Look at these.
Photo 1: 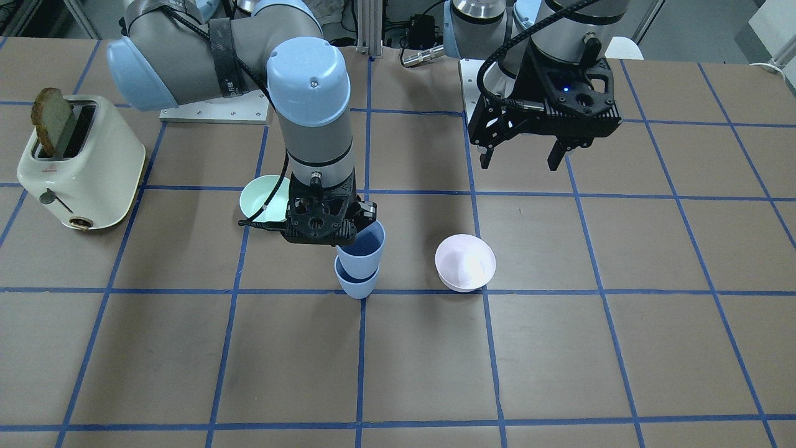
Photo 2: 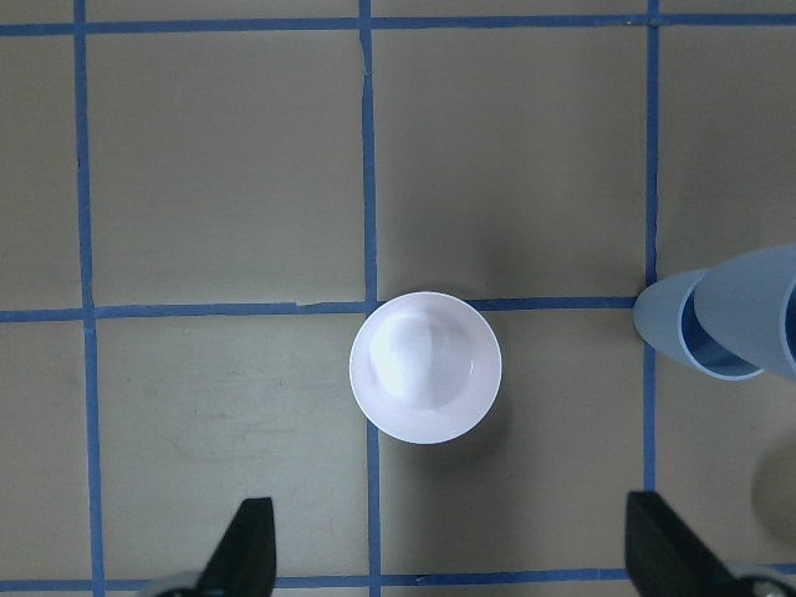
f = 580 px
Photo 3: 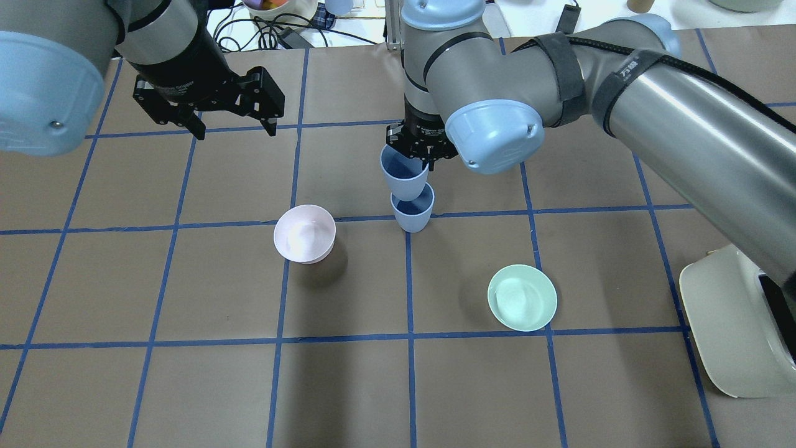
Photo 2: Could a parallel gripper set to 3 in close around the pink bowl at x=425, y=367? no
